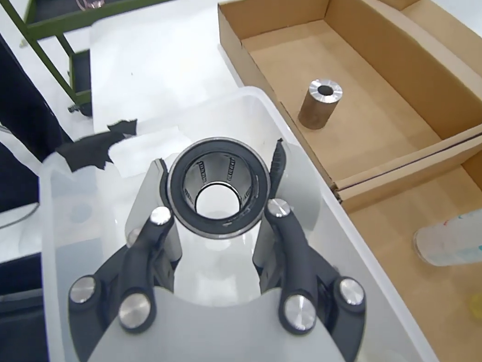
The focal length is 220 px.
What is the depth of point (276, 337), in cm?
5.3
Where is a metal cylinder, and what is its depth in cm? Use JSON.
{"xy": [324, 94], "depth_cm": 25.9}
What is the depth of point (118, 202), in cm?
25.6
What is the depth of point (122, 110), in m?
0.329
